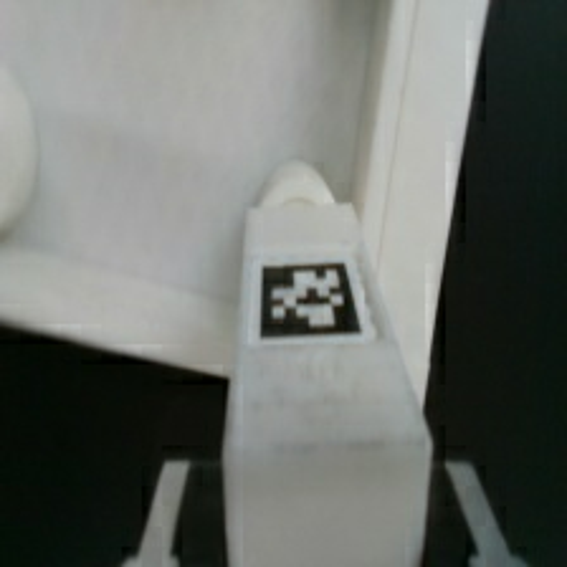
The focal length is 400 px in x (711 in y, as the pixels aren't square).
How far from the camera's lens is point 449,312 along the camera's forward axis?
0.160 meters

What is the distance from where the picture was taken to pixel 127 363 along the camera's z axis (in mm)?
163

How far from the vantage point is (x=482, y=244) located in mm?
156

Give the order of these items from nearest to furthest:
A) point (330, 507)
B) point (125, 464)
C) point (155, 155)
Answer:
point (330, 507) < point (155, 155) < point (125, 464)

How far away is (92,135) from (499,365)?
0.166 meters

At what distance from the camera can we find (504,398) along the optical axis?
16.6cm

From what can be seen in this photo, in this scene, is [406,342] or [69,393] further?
[69,393]

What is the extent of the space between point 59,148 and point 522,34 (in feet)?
0.559

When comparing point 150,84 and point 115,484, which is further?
point 115,484

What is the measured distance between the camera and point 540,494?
17.4 cm

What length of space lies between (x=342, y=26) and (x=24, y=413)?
155 mm

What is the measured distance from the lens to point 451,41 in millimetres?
119

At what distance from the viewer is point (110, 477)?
0.171 m

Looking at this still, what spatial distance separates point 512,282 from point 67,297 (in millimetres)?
165

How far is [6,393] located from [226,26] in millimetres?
124

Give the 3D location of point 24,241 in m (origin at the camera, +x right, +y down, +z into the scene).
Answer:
(-0.100, -0.008, 0.152)

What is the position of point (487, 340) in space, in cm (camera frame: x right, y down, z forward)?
(8.1, 1.4, 16.2)

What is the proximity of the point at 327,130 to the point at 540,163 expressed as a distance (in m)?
0.081

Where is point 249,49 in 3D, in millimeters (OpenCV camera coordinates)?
(-14, -46, 143)

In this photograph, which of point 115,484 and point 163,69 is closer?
point 163,69

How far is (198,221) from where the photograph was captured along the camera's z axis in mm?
152

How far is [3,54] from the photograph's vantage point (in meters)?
0.143

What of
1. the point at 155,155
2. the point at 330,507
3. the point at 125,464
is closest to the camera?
the point at 330,507
